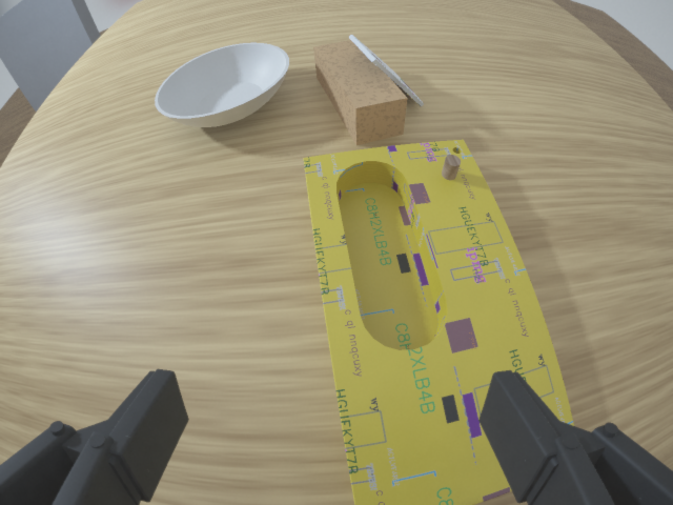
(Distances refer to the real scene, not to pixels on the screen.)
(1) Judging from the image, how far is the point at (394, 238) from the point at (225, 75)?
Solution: 257mm.
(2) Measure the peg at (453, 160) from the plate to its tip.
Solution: 13mm.
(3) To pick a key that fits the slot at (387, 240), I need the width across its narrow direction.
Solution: 45mm.
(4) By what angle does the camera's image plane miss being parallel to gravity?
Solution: 61 deg.
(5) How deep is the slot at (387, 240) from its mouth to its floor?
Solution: 22mm.
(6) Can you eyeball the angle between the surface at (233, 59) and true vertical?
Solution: 35 deg.
